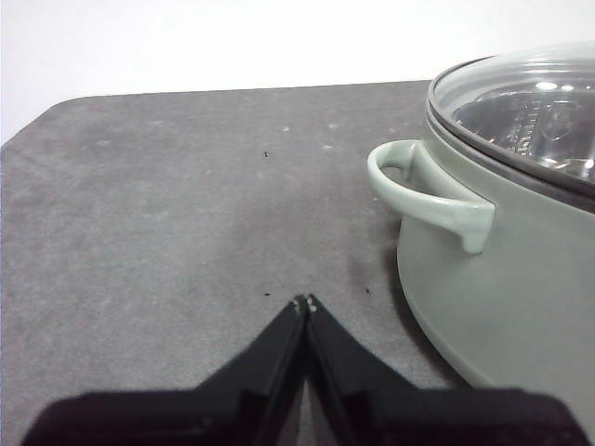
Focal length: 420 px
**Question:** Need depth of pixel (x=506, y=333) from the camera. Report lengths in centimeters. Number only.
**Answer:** 18.7

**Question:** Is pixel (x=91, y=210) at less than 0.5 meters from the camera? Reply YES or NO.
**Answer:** YES

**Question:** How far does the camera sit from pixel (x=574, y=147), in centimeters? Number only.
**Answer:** 30.0

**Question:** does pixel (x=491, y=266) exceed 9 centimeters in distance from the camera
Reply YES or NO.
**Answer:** YES

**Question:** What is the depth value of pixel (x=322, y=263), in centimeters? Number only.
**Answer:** 33.3

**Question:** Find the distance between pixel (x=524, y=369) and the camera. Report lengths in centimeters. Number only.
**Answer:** 18.6

